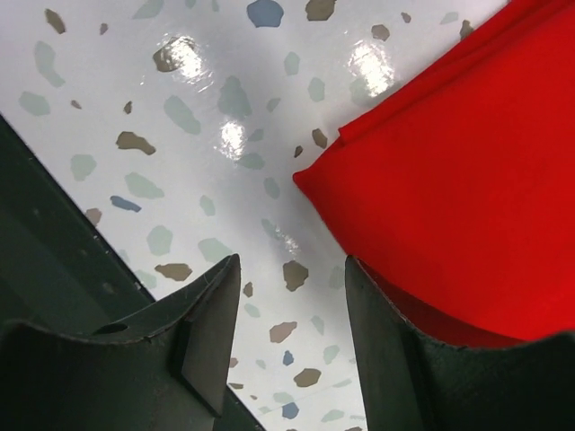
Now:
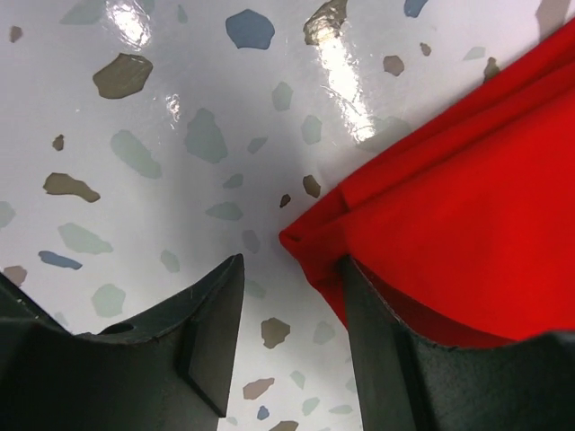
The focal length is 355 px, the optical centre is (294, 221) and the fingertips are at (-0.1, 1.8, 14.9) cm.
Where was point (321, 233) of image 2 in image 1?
[327, 176]
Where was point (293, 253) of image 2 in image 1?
[306, 197]
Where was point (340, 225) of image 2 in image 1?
[342, 170]
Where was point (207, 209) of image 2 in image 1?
[236, 160]
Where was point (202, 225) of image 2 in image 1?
[233, 174]
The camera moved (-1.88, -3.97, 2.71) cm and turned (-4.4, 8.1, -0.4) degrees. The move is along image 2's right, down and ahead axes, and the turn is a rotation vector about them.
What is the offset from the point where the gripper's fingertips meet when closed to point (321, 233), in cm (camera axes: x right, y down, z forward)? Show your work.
In image 1: (327, 176)
Lens distortion: small
Corrected for the turn = (327, 176) rotated by (4.4, -8.1, 0.4) degrees = (277, 148)
Shift in y = 148 - 233 = -85 px
Pixels from centre = 148 - 221 = -73 px
Depth = (focal length * move down - pixels from centre * move ahead) / shift = (355 * (-3.97) - (-73) * 2.71) / (-85) = (-1409.35 - (-197.83)) / (-85) = -1211.52 / (-85) = 14.3 cm
Right of the camera = (x - centre x) * depth / focal length = (321 - 294) * 14.3 / 355 = 1.1 cm
Down from the camera = (y - centre y) * depth / focal length = (233 - 221) * 14.3 / 355 = 0.5 cm
Offset = (right, down, depth) - fingertips = (1.1, 0.5, 14.3) - (-0.1, 1.8, 14.9) = (1.2, -1.3, -0.6) cm
If I closed now, would that point be between the fingertips? maybe
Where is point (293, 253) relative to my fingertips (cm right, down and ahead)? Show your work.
In image 1: (306, 197)
Lens distortion: small
Corrected for the turn = (306, 197) rotated by (4.4, -8.1, 0.4) degrees = (256, 169)
Shift in y = 169 - 253 = -84 px
Pixels from centre = 169 - 221 = -52 px
Depth = (focal length * move down - pixels from centre * move ahead) / shift = (355 * (-3.97) - (-52) * 2.71) / (-84) = (-1409.35 - (-140.92)) / (-84) = -1268.43 / (-84) = 15.1 cm
Right of the camera = (x - centre x) * depth / focal length = (293 - 294) * 15.1 / 355 = 0.0 cm
Down from the camera = (y - centre y) * depth / focal length = (253 - 221) * 15.1 / 355 = 1.4 cm
Offset = (right, down, depth) - fingertips = (0.0, 1.4, 15.1) - (-0.1, 1.8, 14.9) = (0.1, -0.4, 0.2) cm
If I closed now, would that point be between the fingertips? yes
